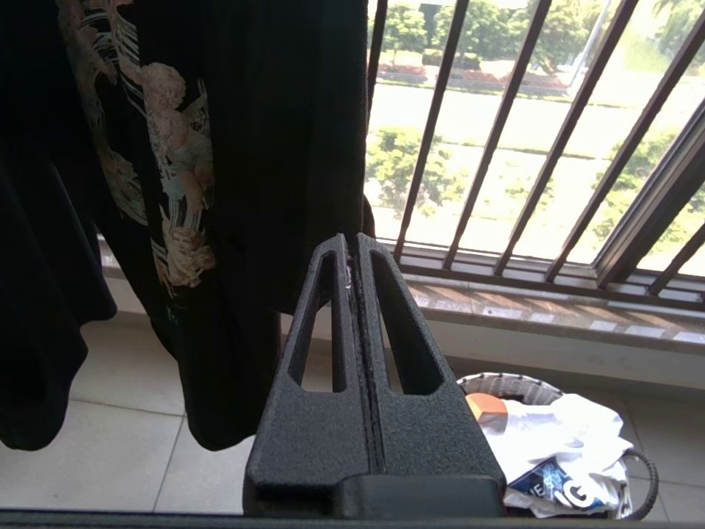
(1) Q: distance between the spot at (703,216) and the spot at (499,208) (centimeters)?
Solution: 47.1
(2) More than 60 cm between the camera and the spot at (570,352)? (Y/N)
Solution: Y
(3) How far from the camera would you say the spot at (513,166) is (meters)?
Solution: 1.101
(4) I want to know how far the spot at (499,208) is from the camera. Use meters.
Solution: 1.183
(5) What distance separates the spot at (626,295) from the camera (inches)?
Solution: 50.9
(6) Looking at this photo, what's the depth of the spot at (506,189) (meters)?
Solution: 1.145
